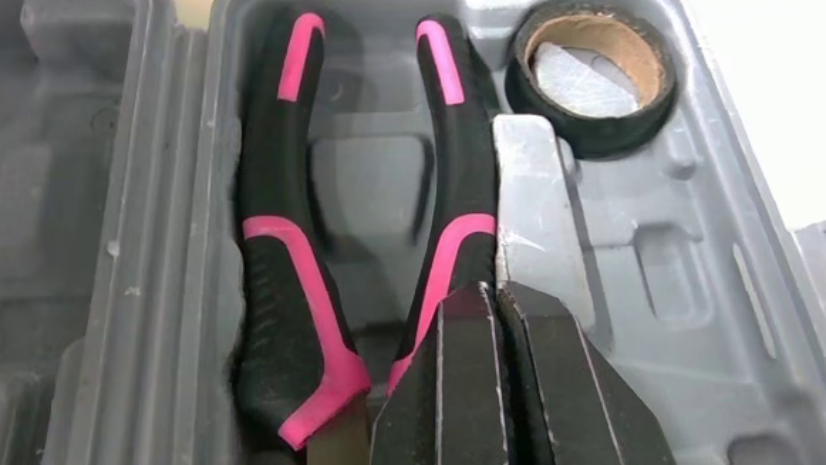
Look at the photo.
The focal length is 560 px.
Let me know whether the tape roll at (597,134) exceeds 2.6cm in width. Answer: Yes
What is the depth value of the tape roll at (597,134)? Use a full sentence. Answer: The camera is separated from the tape roll at (597,134) by 12.3cm.
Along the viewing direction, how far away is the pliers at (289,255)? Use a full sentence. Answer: From the lens, the pliers at (289,255) is about 10.2cm away.
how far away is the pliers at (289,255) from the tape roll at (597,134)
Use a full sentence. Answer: distance from the tape roll at (597,134) to the pliers at (289,255) is roughly 7.1cm
